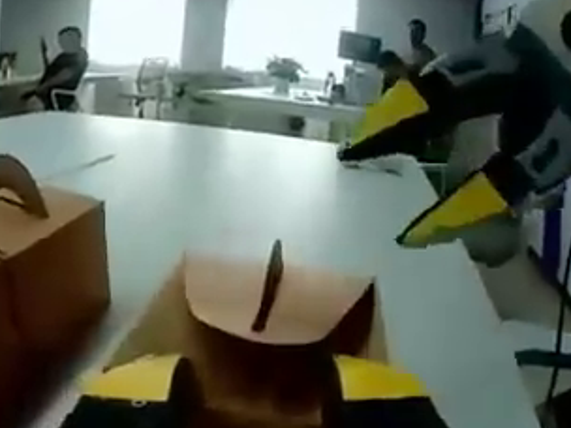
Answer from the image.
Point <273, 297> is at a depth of 0.15m.
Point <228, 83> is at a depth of 4.46m.
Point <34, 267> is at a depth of 0.18m.
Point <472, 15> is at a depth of 3.81m.
